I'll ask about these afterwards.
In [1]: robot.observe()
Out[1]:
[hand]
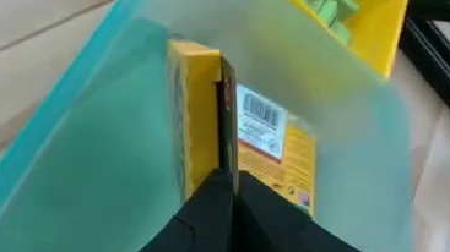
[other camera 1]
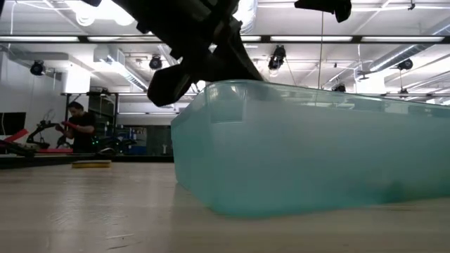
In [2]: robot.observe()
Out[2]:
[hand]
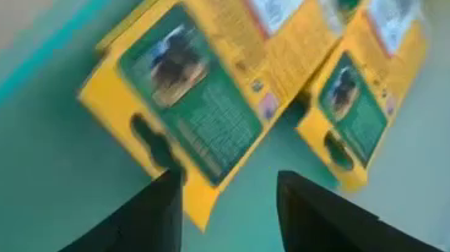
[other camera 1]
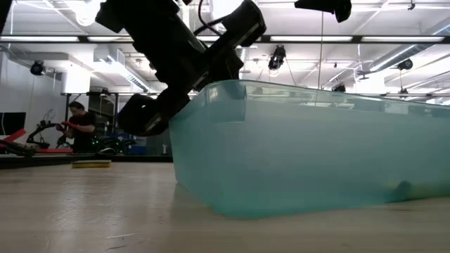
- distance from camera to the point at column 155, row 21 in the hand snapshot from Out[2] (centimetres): 12
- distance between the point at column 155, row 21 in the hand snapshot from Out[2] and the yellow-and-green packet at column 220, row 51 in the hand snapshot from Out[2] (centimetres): 3
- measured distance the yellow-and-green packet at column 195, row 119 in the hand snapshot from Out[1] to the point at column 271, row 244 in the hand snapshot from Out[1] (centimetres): 4
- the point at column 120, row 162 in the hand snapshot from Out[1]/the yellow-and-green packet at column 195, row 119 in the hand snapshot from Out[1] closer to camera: yellow-and-green packet at column 195, row 119 in the hand snapshot from Out[1]
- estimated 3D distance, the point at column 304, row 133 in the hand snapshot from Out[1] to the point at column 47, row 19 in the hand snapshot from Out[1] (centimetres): 18
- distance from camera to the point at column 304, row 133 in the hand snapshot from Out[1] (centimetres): 28
